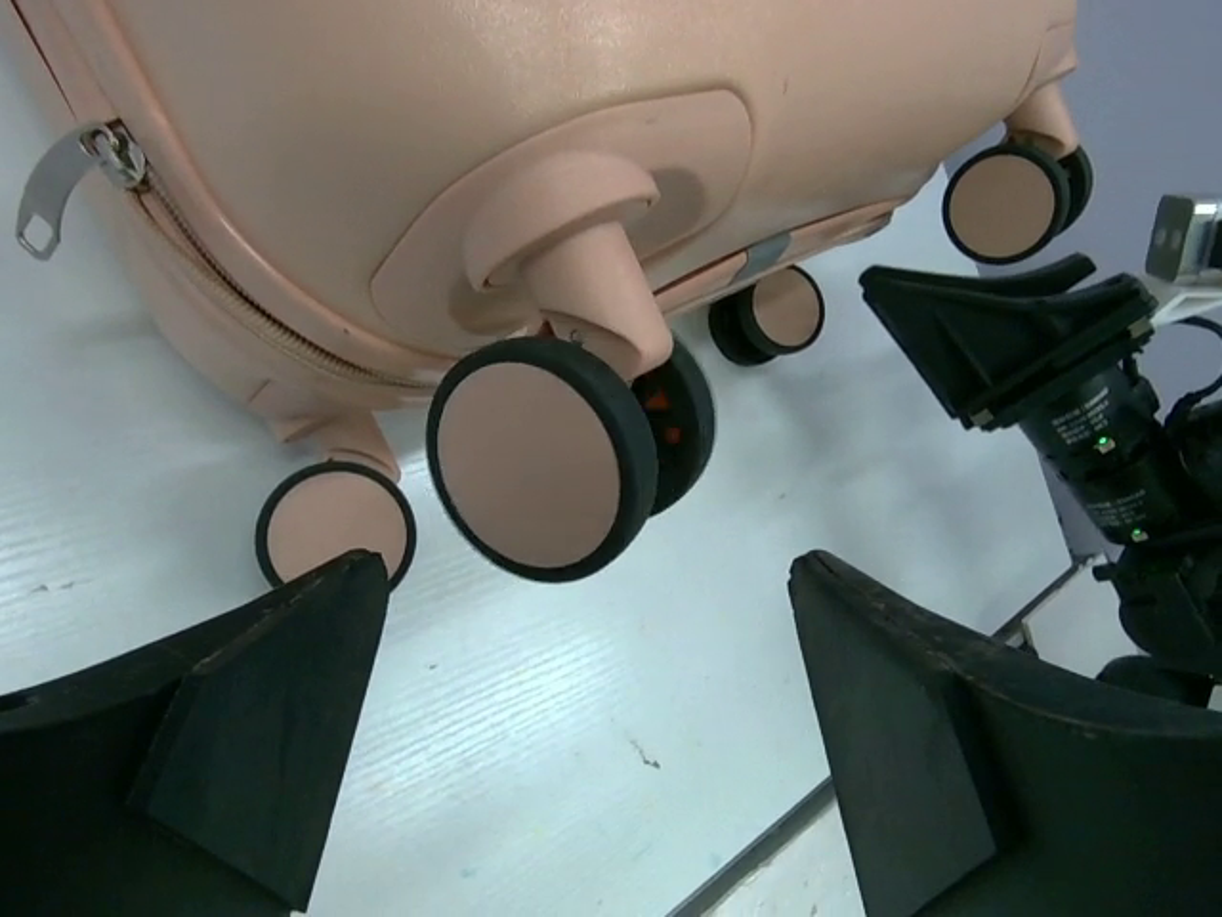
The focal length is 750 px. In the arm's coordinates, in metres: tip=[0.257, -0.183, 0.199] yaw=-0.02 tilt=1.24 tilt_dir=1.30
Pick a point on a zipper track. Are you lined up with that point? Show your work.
Zipper track: at (239, 304)
Where the gripper would land if it went straight down: (553, 558)
Offset right in the picture ≈ -0.059 m
Offset up in the picture ≈ 0.069 m
Picture right, in the arm's axes = (cos(yaw), sin(yaw)) = (cos(-0.02), sin(-0.02)) = (1.000, -0.020)
Picture up, in the arm's axes = (-sin(yaw), cos(yaw)) = (0.020, 1.000)
Move = offset right × picture right + offset up × picture up = -0.059 × (1.000, -0.020) + 0.069 × (0.020, 1.000) = (-0.058, 0.070) m
Goal = tip + move = (0.257, -0.183) + (-0.058, 0.070) = (0.199, -0.113) m
Distance to move = √((-0.058)² + 0.070²) = 0.091 m
Lined up (within 0.02 m)? 0.091 ≥ 0.02, so no
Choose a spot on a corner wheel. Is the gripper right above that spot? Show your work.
Corner wheel: at (770, 319)
Where the gripper would land if it went straight down: (553, 558)
Offset right in the picture ≈ 0.231 m
Offset up in the picture ≈ 0.181 m
Picture right, in the arm's axes = (cos(yaw), sin(yaw)) = (cos(-0.02), sin(-0.02)) = (1.000, -0.020)
Picture up, in the arm's axes = (-sin(yaw), cos(yaw)) = (0.020, 1.000)
Move = offset right × picture right + offset up × picture up = 0.231 × (1.000, -0.020) + 0.181 × (0.020, 1.000) = (0.235, 0.176) m
Goal = tip + move = (0.257, -0.183) + (0.235, 0.176) = (0.492, -0.007) m
Distance to move = √(0.235² + 0.176²) = 0.294 m
Lined up (within 0.02 m)? 0.294 ≥ 0.02, so no
